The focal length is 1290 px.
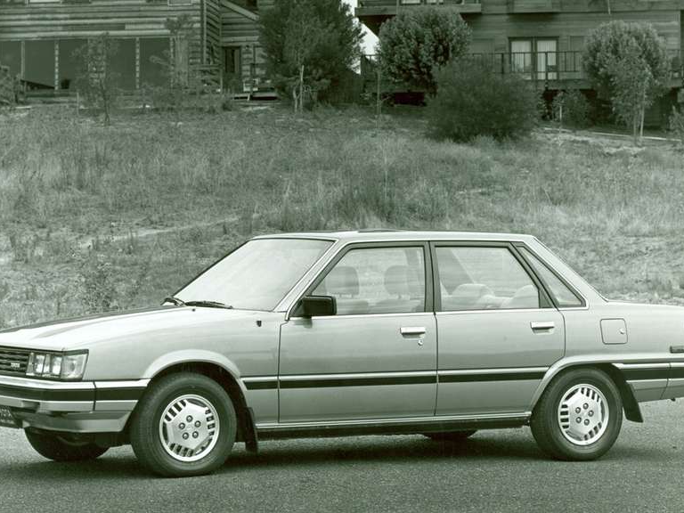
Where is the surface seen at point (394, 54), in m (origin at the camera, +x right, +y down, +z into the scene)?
(1.70, -6.46, 41.44)

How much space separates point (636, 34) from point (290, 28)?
1145 cm

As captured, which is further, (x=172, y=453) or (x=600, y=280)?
(x=600, y=280)

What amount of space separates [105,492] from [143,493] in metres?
0.24

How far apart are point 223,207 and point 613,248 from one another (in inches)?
309

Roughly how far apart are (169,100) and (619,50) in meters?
14.6

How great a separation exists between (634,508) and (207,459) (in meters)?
2.53

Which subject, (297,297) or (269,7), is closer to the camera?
(297,297)

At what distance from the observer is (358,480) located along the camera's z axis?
7.92 metres

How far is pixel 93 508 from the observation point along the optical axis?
22.5 feet

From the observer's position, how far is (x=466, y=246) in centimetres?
905

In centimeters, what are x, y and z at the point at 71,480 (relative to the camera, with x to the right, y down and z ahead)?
(-164, 136, 780)

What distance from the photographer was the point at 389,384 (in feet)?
27.5

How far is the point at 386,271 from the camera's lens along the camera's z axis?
8740 mm

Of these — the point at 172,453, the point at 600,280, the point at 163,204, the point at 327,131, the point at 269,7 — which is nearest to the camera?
the point at 172,453

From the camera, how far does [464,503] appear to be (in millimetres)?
7230

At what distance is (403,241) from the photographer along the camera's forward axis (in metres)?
8.83

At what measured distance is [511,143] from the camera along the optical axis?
34.0m

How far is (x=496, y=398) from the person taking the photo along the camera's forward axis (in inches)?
342

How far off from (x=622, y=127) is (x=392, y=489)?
35.6m

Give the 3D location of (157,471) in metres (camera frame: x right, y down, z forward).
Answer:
(-1.10, 1.29, 7.71)

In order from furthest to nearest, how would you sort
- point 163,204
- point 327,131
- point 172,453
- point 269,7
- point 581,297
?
point 269,7
point 327,131
point 163,204
point 581,297
point 172,453
